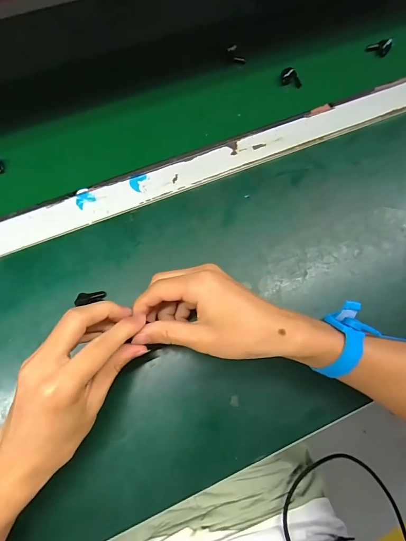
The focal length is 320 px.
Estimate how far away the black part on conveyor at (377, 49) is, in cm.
46.1
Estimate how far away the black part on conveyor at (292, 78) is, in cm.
43.6
